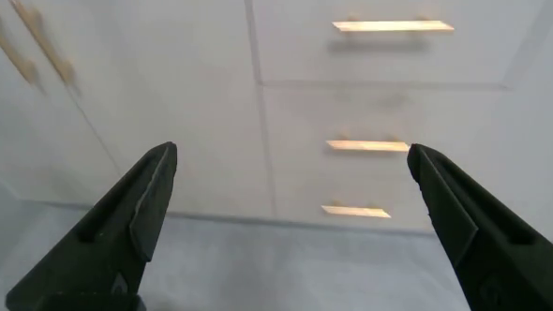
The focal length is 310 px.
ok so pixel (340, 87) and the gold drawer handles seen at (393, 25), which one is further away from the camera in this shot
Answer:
pixel (340, 87)
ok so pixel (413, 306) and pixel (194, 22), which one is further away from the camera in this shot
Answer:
pixel (413, 306)
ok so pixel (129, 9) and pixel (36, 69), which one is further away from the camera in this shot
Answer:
pixel (36, 69)
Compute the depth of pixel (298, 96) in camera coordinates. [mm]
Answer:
576
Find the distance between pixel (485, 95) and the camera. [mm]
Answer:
533
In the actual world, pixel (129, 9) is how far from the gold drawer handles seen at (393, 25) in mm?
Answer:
407
